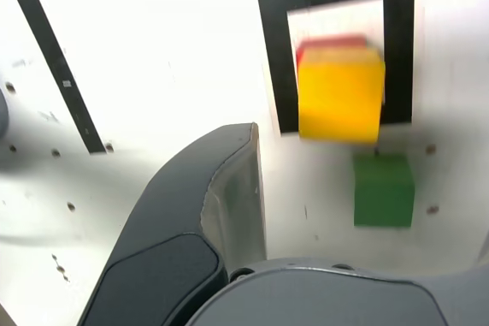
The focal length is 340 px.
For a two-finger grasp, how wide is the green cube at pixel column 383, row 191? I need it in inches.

1.6 inches.

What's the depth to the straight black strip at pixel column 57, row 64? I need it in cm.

28.1 centimeters.

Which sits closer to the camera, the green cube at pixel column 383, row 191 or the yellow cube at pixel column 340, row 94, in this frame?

The yellow cube.

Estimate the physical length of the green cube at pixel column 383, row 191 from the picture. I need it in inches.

2.2 inches.

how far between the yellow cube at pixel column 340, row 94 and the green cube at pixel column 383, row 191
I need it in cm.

9.7 centimeters.

